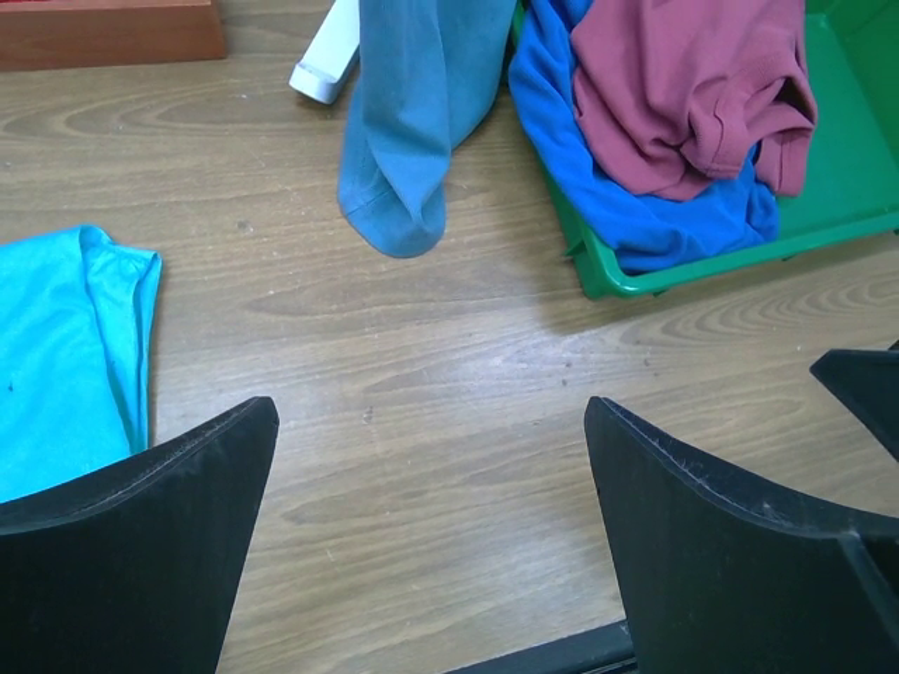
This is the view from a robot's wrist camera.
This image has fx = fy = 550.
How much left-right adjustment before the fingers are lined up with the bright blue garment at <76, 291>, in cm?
left: 21.6 cm

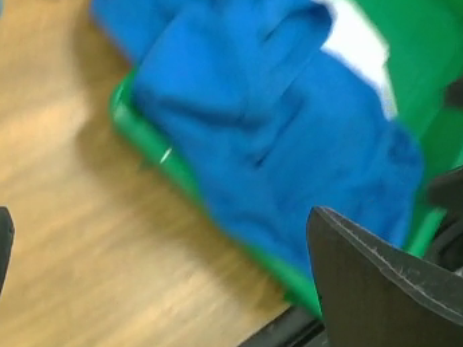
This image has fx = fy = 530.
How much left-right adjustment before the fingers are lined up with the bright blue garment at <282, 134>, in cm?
right: 8.1 cm

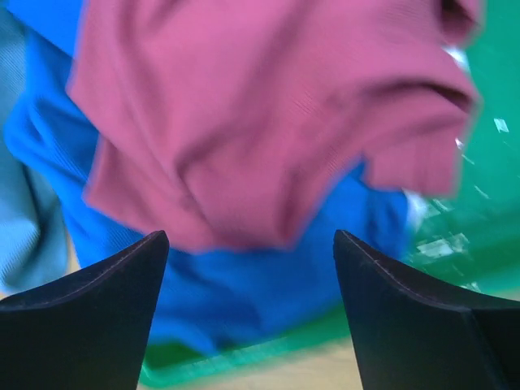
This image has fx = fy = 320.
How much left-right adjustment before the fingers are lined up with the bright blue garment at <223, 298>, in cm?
left: 1.7 cm

